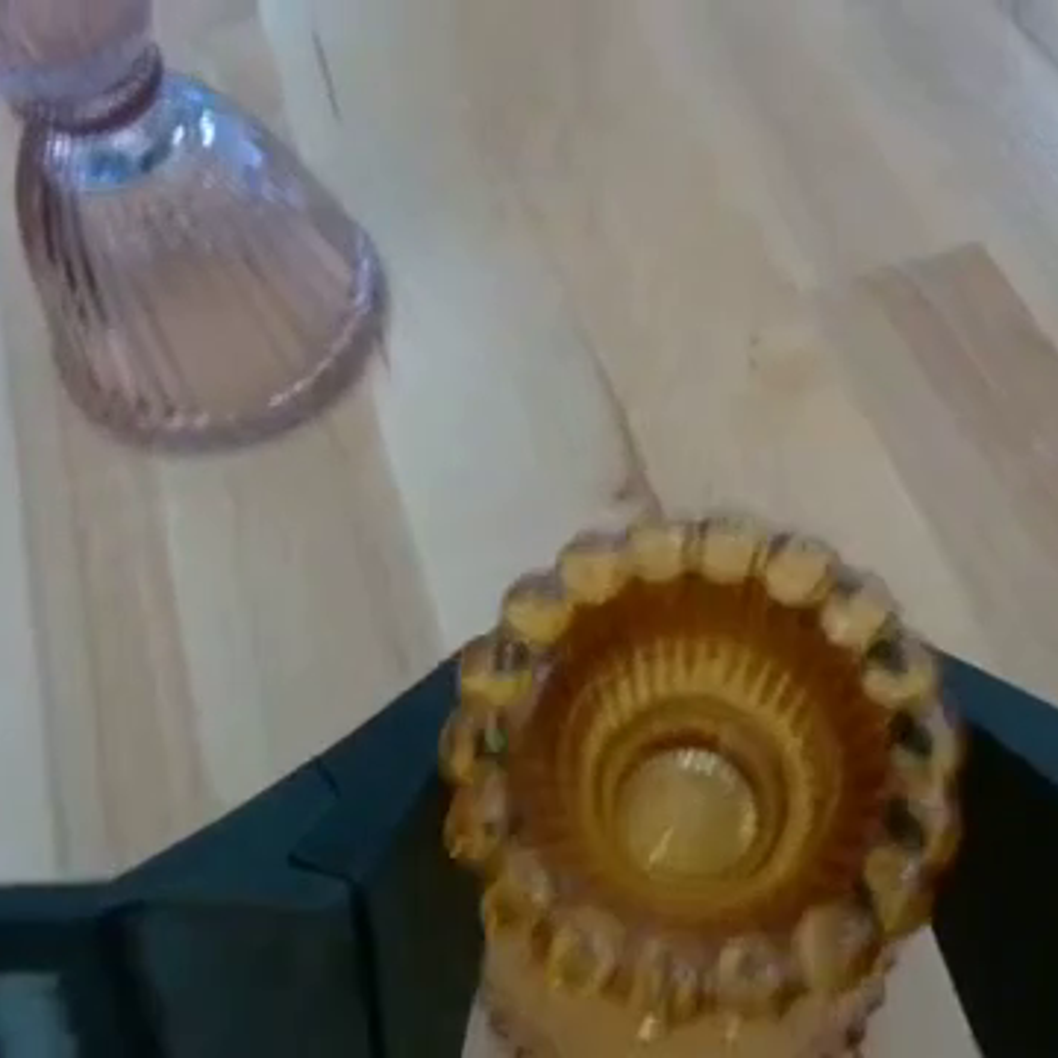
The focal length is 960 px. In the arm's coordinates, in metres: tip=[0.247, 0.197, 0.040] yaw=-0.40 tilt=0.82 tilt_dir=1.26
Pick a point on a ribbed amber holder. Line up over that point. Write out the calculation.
Ribbed amber holder: pixel (700, 736)
Going straight down, the gripper lands at: (713, 684)
Gap right in the picture ~ -0.001 m
Gap up in the picture ~ -0.010 m
Picture right, in the arm's axes = (cos(yaw), sin(yaw)) = (cos(-0.40), sin(-0.40)) = (0.921, -0.389)
Picture up, in the arm's axes = (-sin(yaw), cos(yaw)) = (0.389, 0.921)
Move = gap right * picture right + gap up * picture up = -0.001 * (0.921, -0.389) + (-0.010) * (0.389, 0.921) = (-0.005, -0.009) m
New position = tip + move = (0.247, 0.197) + (-0.005, -0.009) = (0.242, 0.188) m
Distance to move = sqrt((-0.005)**2 + (-0.009)**2) = 0.010 m
Lined up already (within 0.02 m)? 0.010 < 0.02, so yes
